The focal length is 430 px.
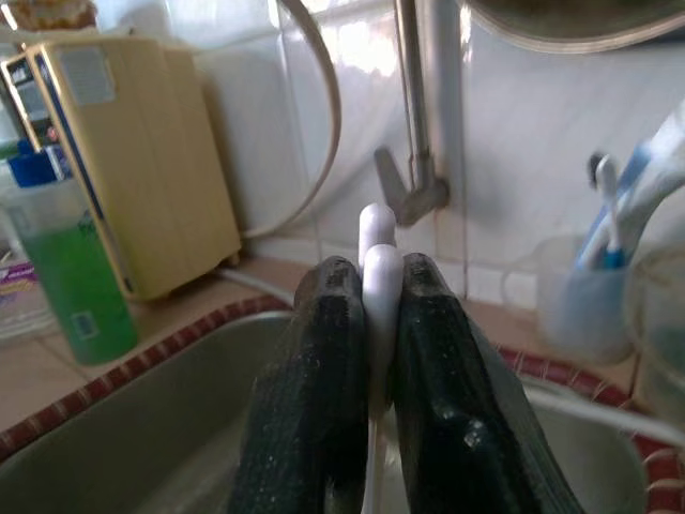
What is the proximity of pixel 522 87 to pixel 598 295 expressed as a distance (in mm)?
168

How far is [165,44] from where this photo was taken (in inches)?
18.52

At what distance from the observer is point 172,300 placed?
519 millimetres

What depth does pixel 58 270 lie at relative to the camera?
1.235ft

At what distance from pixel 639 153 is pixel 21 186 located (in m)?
0.46

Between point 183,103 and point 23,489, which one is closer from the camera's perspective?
point 23,489

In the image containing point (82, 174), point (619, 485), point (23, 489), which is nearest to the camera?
point (619, 485)

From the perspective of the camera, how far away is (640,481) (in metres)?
0.25

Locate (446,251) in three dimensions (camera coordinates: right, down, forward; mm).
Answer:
(103, 4, 432)

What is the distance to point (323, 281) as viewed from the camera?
8.2 cm

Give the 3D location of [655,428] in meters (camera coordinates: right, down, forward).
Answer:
(0.187, 0.109, 0.255)

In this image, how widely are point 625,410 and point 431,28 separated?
12.61 inches

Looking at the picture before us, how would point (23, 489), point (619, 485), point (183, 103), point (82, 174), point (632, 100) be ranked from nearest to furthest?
1. point (619, 485)
2. point (632, 100)
3. point (23, 489)
4. point (82, 174)
5. point (183, 103)

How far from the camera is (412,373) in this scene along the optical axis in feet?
0.21

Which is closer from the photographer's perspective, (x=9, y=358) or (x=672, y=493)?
(x=672, y=493)

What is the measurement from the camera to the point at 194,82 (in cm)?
50.5

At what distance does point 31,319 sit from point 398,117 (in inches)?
18.21

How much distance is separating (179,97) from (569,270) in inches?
17.24

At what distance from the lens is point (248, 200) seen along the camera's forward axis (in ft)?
1.92

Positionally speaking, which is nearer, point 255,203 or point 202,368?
point 202,368

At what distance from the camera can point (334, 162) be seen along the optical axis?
1.557ft

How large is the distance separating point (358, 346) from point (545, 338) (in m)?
0.32

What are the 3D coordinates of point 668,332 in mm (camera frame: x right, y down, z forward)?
(182, 48, 240)
